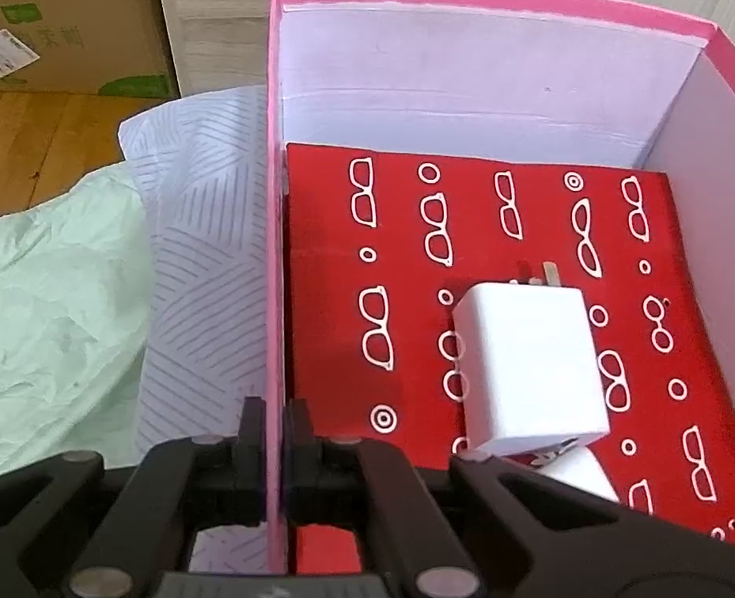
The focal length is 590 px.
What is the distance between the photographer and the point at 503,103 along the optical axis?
0.834 feet

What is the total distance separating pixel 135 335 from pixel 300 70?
0.436m

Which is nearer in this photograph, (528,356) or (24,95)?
(528,356)

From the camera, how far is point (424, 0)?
0.209m

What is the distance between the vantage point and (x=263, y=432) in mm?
109

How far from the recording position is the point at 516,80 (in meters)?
0.245

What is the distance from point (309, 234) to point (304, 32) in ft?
0.265

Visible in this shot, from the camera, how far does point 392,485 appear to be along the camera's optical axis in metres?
0.085

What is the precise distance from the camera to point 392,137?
0.871ft

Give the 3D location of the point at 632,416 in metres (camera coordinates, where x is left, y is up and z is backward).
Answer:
(-0.113, -0.049, -0.229)

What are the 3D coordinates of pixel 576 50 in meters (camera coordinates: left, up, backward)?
(-0.095, 0.106, -0.232)

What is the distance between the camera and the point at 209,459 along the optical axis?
96mm

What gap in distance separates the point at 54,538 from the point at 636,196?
0.289 metres

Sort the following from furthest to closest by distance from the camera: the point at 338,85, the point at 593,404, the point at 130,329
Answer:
the point at 130,329 → the point at 338,85 → the point at 593,404

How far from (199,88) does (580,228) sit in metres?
0.567

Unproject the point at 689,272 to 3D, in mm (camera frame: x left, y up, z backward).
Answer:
(-166, 11, -271)

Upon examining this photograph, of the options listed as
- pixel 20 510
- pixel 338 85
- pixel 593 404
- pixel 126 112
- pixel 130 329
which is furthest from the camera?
pixel 126 112

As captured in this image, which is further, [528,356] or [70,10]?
[70,10]

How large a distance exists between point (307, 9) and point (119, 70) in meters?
0.653

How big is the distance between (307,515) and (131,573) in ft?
0.134

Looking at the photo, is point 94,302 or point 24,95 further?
point 24,95

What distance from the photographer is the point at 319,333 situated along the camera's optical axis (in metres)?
0.210

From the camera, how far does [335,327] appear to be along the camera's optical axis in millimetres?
213
